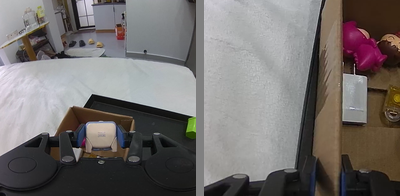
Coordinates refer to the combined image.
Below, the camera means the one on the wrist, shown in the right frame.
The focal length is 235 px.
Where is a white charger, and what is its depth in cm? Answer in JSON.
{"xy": [355, 99], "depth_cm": 19.9}
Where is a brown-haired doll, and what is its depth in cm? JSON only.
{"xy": [393, 49], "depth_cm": 22.1}
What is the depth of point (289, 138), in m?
0.201
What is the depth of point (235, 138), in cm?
19.1
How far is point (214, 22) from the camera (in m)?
0.233
